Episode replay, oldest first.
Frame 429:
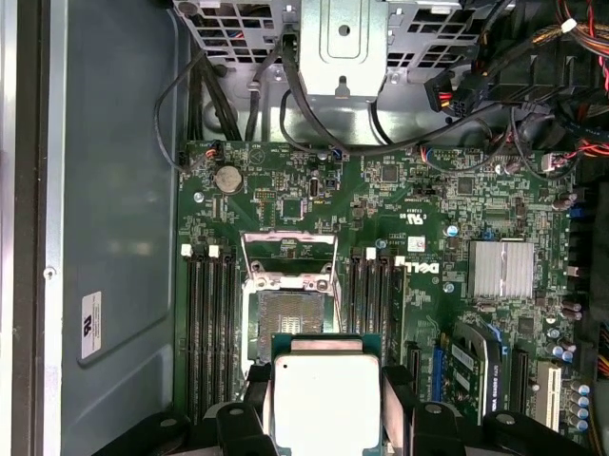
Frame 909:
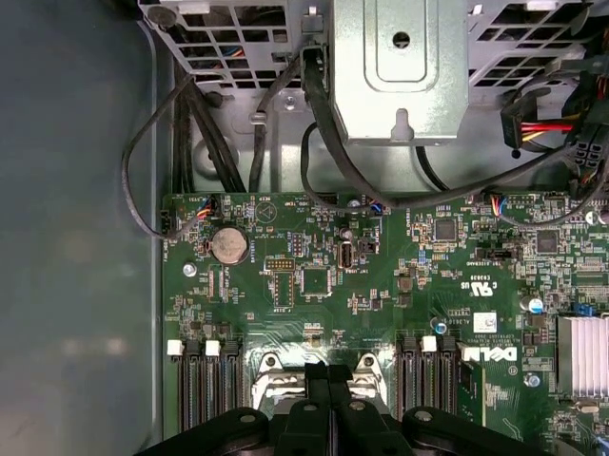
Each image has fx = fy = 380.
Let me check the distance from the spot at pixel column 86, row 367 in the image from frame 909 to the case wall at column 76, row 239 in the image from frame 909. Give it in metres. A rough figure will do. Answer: 0.05 m.
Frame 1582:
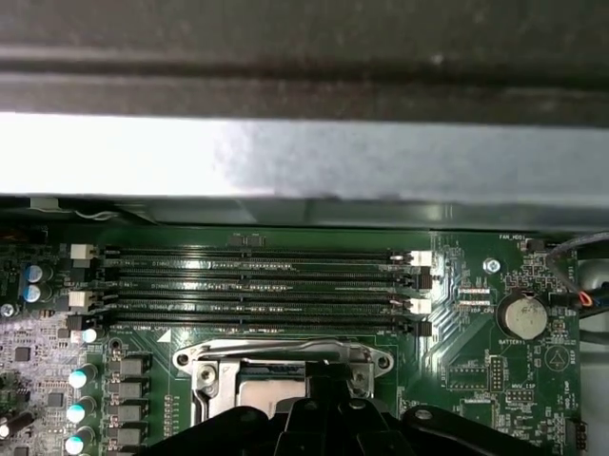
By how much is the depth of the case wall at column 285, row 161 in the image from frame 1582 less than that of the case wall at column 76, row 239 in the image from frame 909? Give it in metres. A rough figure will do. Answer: 0.11 m.
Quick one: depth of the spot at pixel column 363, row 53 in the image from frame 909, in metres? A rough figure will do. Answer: 0.13 m.
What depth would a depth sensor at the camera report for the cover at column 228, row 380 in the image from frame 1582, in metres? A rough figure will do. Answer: 0.17 m.
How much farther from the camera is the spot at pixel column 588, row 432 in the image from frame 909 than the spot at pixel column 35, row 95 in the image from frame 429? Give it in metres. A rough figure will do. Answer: 0.07 m.
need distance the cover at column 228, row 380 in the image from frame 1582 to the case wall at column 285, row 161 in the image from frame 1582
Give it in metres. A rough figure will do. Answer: 0.16 m.
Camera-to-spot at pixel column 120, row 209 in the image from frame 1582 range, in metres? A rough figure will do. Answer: 0.16 m.
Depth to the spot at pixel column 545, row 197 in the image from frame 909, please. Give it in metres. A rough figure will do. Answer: 0.21 m.
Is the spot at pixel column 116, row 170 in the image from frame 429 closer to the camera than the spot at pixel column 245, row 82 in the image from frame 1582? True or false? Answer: False.
